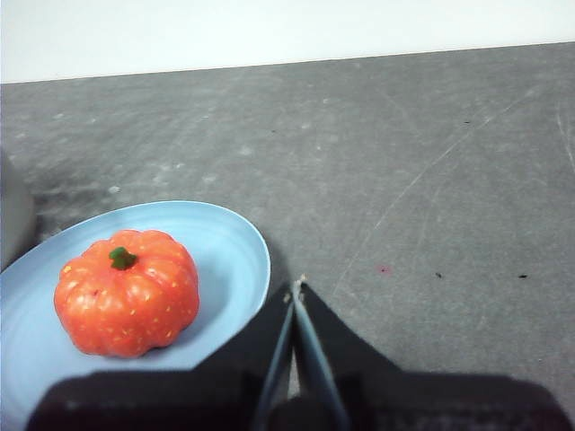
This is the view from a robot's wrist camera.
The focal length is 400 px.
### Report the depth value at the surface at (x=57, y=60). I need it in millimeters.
818

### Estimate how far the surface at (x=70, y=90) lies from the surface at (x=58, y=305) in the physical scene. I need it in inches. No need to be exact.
26

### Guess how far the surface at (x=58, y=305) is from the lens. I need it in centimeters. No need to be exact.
23

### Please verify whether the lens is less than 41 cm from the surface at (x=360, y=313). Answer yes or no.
Yes

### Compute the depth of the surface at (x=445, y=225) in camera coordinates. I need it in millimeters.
321

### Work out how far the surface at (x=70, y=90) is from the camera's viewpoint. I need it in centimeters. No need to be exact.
76

